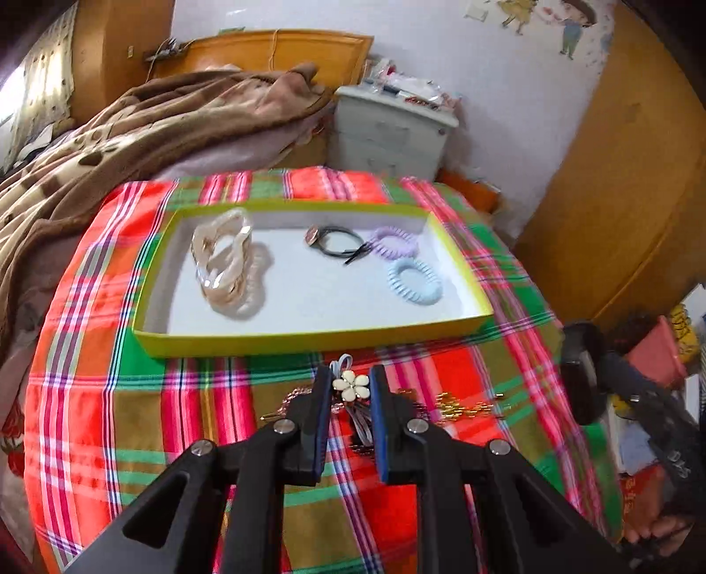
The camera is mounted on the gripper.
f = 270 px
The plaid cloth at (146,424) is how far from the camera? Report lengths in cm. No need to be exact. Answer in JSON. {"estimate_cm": 13}
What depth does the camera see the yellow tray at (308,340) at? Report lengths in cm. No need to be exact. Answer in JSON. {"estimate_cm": 17}
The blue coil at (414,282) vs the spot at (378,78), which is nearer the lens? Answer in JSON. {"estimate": "blue coil at (414,282)"}
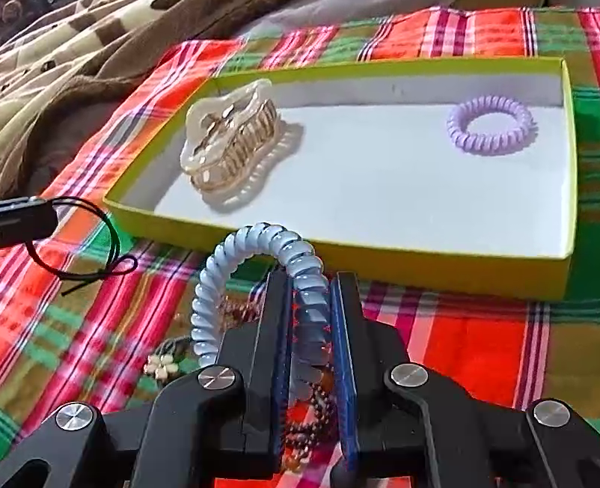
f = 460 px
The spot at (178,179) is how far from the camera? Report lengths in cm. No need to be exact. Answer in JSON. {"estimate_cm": 33}
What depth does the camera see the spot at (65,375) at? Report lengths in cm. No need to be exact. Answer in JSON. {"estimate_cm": 24}
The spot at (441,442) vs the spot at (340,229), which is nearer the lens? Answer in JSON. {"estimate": "spot at (441,442)"}
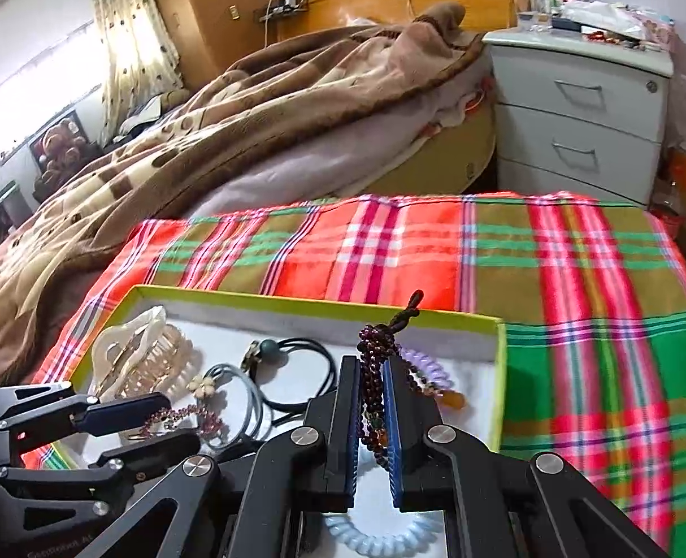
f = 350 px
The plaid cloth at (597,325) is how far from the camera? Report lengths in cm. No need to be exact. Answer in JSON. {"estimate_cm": 16}
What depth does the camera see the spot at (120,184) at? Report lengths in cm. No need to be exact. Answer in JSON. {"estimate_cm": 72}
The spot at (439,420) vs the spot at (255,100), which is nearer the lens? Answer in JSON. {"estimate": "spot at (439,420)"}
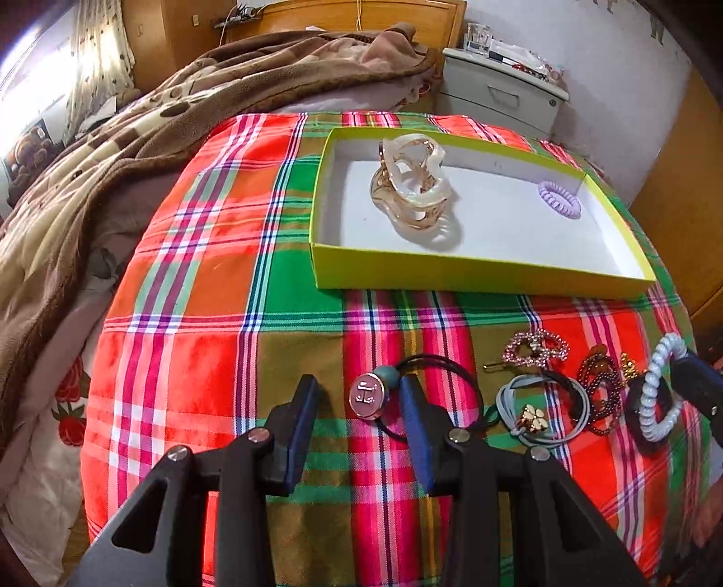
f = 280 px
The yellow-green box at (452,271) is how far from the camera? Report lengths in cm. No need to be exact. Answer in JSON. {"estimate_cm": 13}
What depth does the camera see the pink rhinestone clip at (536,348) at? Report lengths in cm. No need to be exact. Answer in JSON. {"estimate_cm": 13}
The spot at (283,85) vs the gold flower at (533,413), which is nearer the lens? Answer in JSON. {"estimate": "gold flower at (533,413)"}
